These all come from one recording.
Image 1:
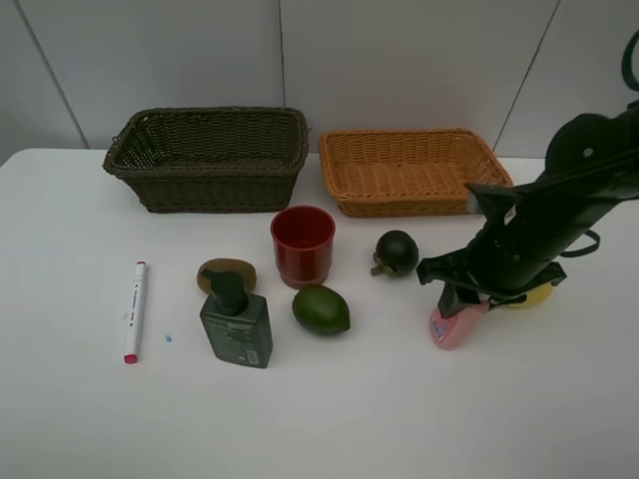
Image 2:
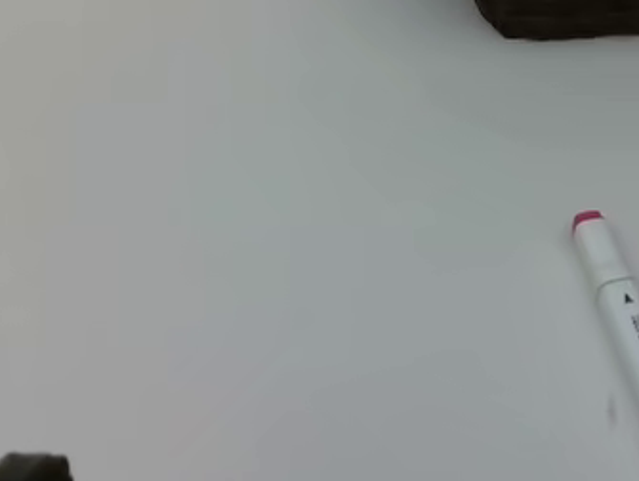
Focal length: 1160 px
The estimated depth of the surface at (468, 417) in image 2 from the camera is 415 millimetres.
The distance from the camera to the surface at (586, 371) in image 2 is 424 millimetres.
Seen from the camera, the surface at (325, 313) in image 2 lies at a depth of 449 millimetres.
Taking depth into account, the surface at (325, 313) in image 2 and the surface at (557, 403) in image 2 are 95 millimetres apart.
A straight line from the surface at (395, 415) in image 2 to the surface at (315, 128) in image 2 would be 151 millimetres long.
